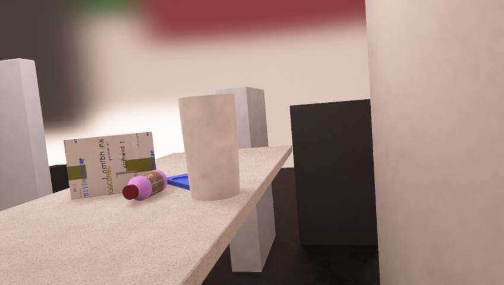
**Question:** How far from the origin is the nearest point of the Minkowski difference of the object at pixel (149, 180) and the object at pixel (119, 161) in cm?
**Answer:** 3

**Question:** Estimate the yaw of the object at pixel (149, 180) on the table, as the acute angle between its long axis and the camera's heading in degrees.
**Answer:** 16

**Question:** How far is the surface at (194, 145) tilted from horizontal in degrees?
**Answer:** 88

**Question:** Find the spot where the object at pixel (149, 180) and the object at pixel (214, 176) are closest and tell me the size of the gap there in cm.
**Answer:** 8

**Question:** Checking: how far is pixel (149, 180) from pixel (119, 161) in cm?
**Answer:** 14

